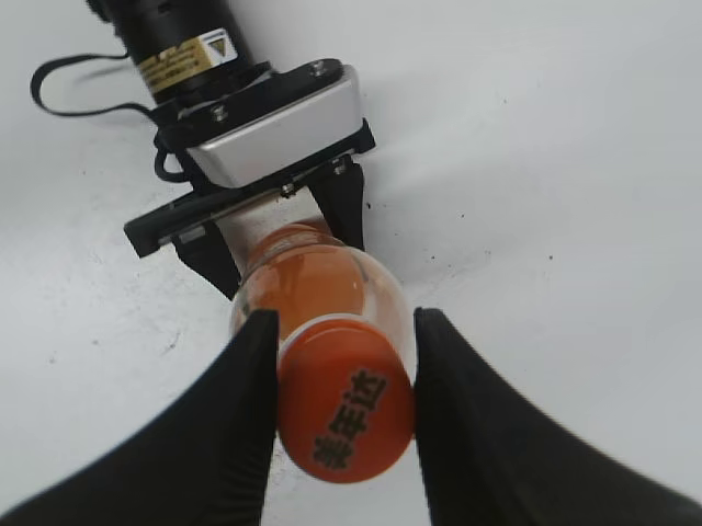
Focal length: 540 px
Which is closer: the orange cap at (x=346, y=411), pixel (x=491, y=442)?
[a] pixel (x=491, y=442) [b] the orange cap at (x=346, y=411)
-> [a] pixel (x=491, y=442)
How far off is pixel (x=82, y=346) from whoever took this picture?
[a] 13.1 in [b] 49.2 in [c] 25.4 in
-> [a] 13.1 in
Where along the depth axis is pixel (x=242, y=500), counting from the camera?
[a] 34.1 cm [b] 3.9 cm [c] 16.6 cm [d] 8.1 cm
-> [d] 8.1 cm
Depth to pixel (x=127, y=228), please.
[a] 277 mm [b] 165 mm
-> [a] 277 mm
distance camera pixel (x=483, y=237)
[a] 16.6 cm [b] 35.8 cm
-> [b] 35.8 cm
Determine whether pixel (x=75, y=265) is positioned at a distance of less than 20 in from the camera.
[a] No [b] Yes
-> [b] Yes
